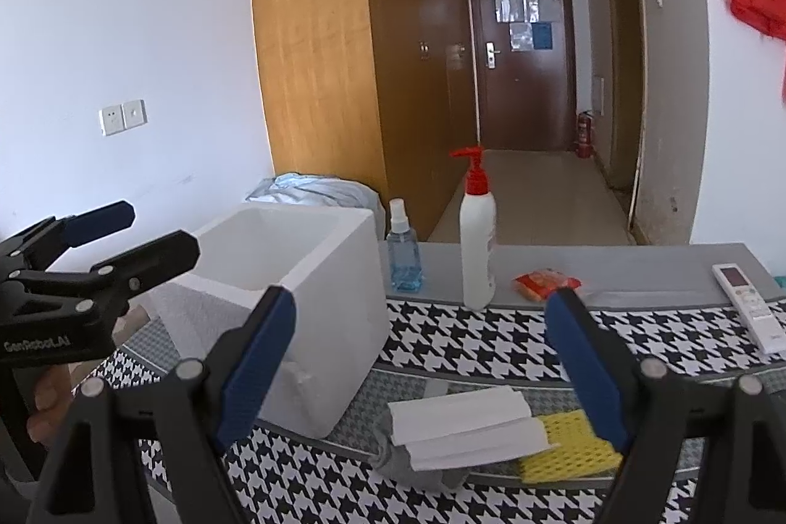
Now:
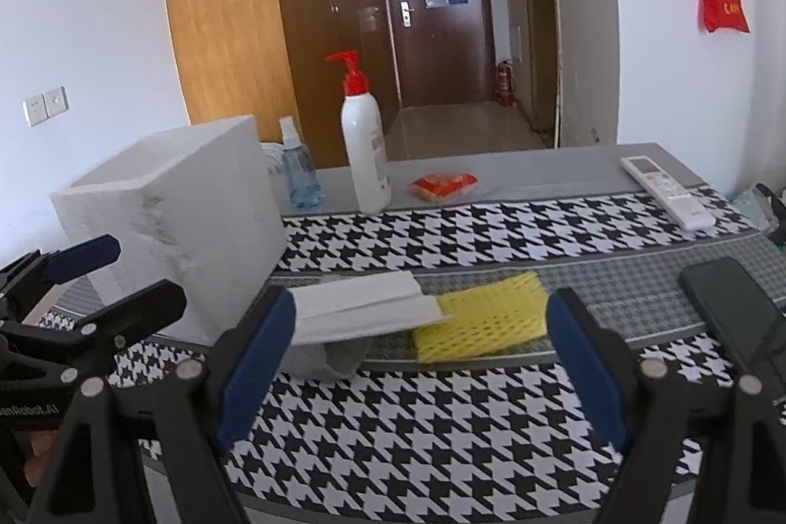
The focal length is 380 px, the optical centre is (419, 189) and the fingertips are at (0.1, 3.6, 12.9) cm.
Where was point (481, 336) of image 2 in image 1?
[581, 462]
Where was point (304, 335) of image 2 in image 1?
[422, 460]
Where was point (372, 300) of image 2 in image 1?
[484, 424]
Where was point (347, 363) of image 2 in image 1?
[456, 478]
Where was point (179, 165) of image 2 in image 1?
[305, 281]
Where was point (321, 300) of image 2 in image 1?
[435, 420]
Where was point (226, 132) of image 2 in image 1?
[351, 234]
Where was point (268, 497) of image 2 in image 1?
out of view
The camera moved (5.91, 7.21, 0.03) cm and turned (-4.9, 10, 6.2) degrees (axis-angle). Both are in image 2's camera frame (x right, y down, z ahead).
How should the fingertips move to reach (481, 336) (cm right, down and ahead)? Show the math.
Match in image 1: (581, 462)
Lens distortion: too large to triangulate
Estimated depth ≈ 24.7 cm
Right of the camera ≈ 4.3 cm
Down from the camera ≈ 10.2 cm
From the fingertips = (right, down, depth) - fingertips = (4.3, 10.2, 24.7) - (0.1, 3.6, 12.9) = (4.2, 6.6, 11.8) cm
Would closing now pinch that exact spot? no
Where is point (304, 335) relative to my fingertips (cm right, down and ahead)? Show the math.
Match in image 1: (422, 460)
Lens distortion: too large to triangulate
Estimated depth ≈ 22.5 cm
Right of the camera ≈ -7.4 cm
Down from the camera ≈ 9.4 cm
From the fingertips = (right, down, depth) - fingertips = (-7.4, 9.4, 22.5) - (0.1, 3.6, 12.9) = (-7.5, 5.8, 9.6) cm
Would closing now pinch that exact spot? no
